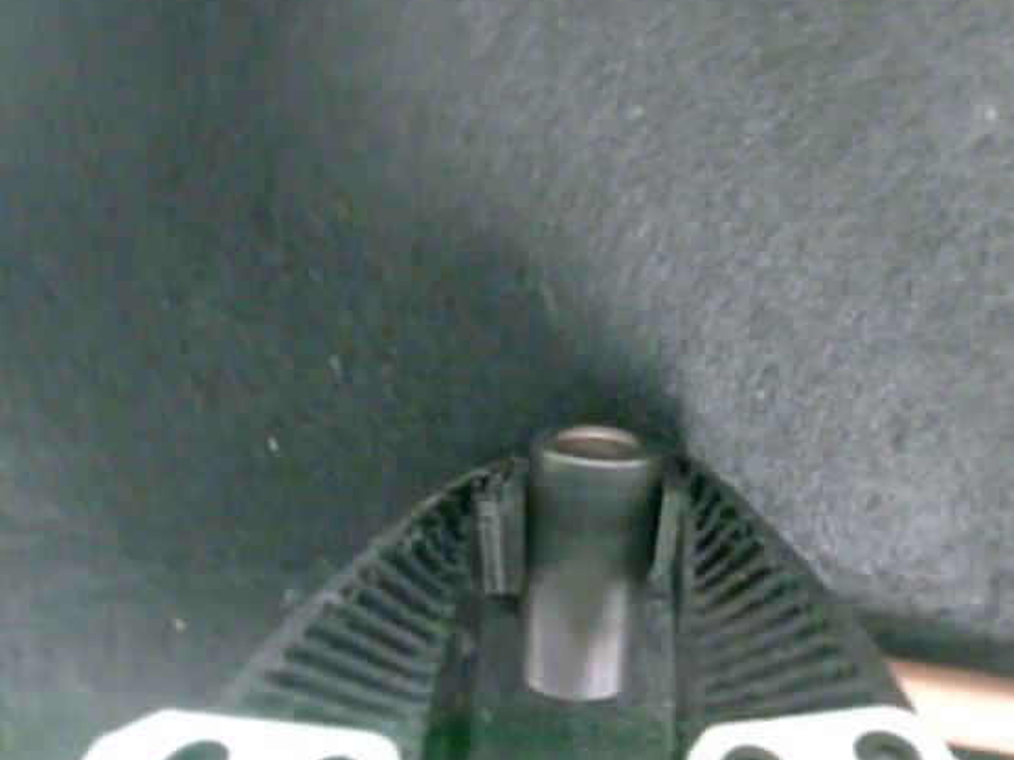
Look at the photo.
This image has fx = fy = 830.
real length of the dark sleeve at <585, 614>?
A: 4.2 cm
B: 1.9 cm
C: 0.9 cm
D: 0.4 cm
A
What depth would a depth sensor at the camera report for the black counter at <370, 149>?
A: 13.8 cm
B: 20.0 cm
A
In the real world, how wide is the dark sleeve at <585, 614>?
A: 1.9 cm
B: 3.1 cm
A
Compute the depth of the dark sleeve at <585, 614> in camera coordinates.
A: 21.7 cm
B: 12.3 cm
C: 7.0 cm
B
